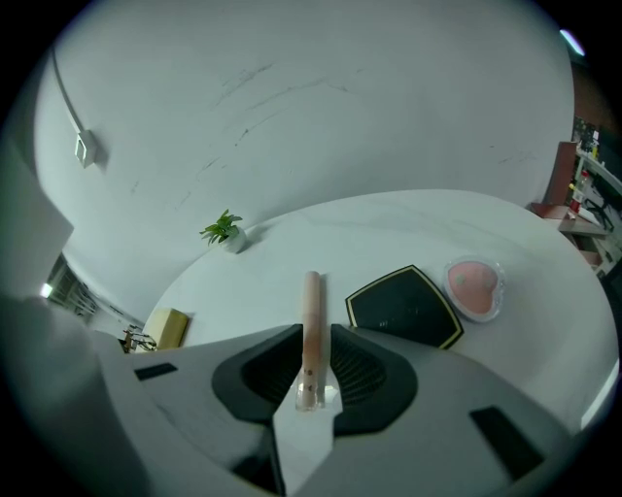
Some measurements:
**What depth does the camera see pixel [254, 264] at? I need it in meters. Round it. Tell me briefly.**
Pixel [254, 264] appears at a camera distance of 0.24 m.

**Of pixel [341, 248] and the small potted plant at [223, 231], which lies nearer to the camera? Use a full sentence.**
Comparing pixel [341, 248] and the small potted plant at [223, 231], the smaller distance from the camera belongs to pixel [341, 248].

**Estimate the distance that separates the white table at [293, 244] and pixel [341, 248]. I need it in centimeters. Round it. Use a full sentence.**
The segment joining the white table at [293, 244] and pixel [341, 248] has a length of 8 cm.

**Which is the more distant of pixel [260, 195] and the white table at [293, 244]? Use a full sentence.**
Of pixel [260, 195] and the white table at [293, 244], the more remote from the camera is pixel [260, 195].

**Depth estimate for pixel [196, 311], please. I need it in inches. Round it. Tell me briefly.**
Pixel [196, 311] is at a depth of 10 in.

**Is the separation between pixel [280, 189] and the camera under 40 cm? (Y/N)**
Y.

